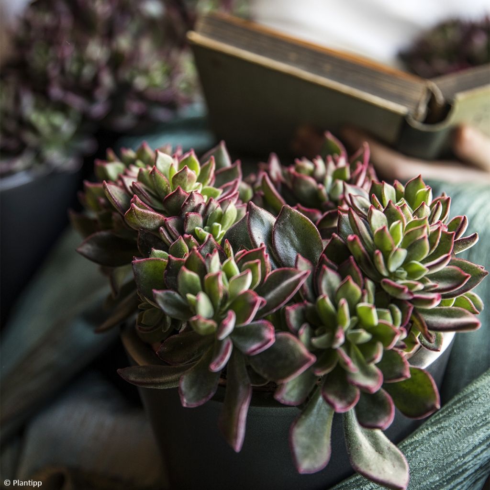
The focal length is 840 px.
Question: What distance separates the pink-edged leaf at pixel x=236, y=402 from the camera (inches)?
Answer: Approximately 13.8 in.

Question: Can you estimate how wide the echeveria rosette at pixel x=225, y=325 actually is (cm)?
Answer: Maybe 8.6 cm.

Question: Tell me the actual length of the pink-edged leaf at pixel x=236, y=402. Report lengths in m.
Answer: Roughly 0.041 m.

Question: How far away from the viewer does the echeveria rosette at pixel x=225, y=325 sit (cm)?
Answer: It's roughly 34.0 cm from the lens.

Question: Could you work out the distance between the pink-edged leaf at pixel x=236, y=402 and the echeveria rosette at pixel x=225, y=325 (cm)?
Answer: About 3.5 cm.

